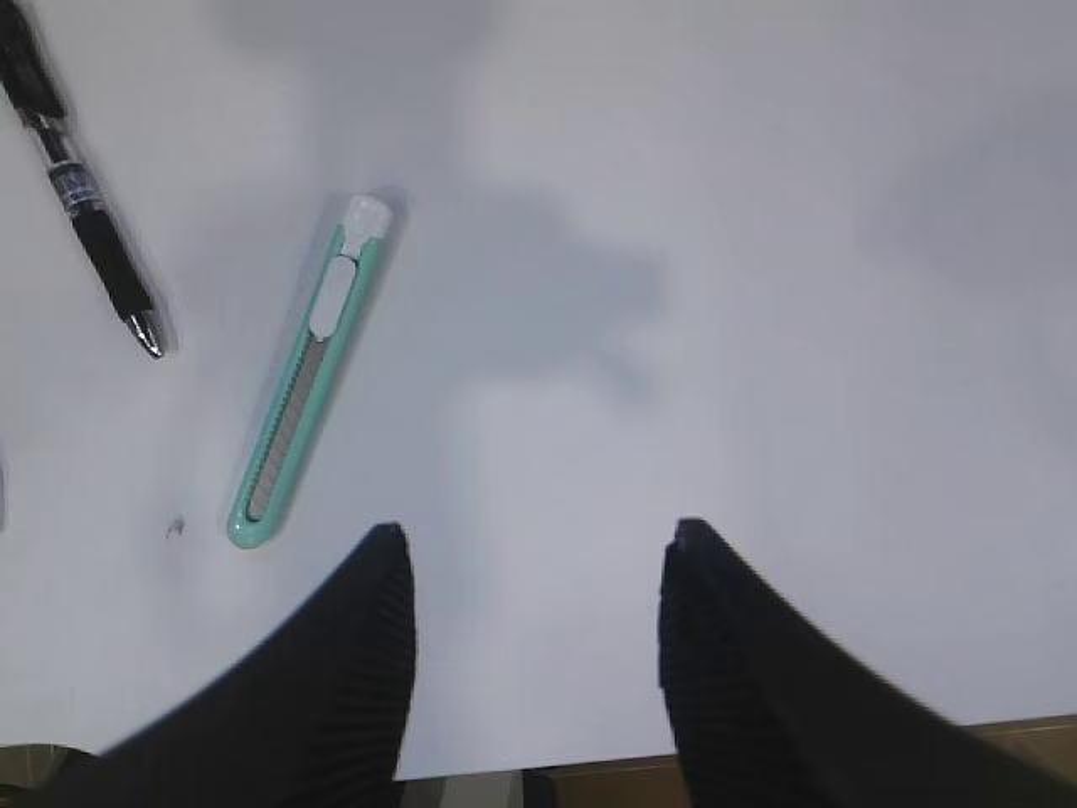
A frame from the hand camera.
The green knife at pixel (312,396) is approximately 0.7 inches in width.
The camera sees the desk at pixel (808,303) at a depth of 11.5 inches.
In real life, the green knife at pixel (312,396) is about 5.0 inches long.
